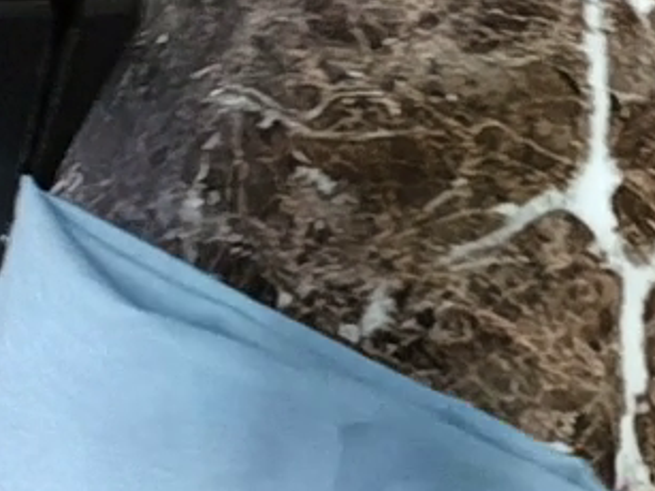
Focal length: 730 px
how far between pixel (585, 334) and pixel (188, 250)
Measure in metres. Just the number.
0.132
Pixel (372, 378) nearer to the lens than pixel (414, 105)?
yep
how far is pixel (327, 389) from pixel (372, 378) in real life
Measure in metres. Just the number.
0.011
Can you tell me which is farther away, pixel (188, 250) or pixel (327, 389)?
pixel (188, 250)
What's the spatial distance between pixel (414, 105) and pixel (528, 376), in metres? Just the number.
0.086
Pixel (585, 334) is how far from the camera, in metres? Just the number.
0.171
